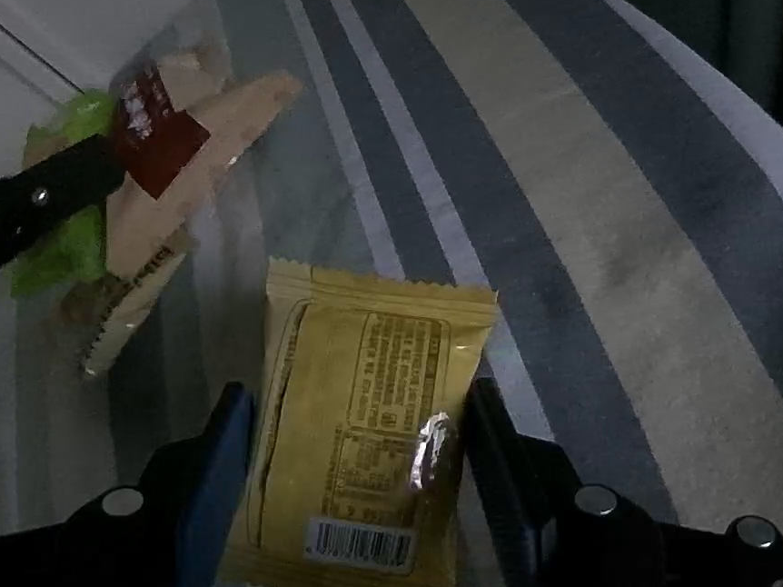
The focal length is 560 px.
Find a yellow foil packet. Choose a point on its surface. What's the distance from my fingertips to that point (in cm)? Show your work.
Where the fingertips would meet: at (367, 403), depth ≈ 12.9 cm
Yellow foil packet: at (348, 511), depth ≈ 10.4 cm
Ahead = object depth − fingertip depth = 10.4 − 12.9 = -2.5 cm
Right of the fingertips ≈ -0.4 cm
Down from the fingertips ≈ 1.6 cm
Straight-line distance = √(ahead² + right² + down²) = √((-2.5)² + (-0.4)² + 1.6²) = 3.0 cm
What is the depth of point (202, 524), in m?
0.08
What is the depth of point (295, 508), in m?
0.11
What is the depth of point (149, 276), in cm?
19.5
